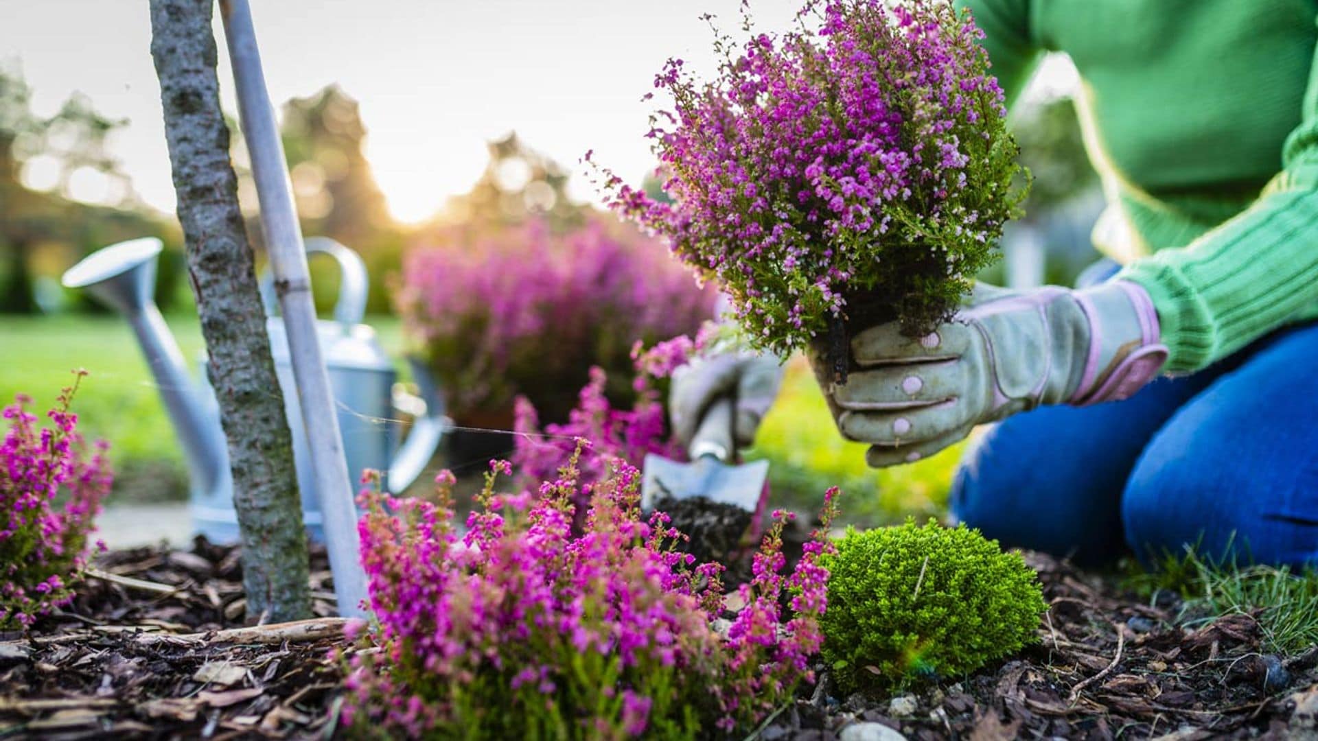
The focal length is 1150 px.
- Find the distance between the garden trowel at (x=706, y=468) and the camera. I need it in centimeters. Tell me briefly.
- 92.4 cm, roughly.
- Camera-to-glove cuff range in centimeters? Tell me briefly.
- About 77.5 cm from the camera.
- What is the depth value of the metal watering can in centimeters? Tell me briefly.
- 109.6 cm.
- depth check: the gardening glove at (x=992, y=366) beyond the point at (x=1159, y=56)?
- No.
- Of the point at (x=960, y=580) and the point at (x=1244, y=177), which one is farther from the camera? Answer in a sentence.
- The point at (x=1244, y=177) is farther.
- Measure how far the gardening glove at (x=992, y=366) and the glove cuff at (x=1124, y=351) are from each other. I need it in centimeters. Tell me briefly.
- 9.6 cm or so.
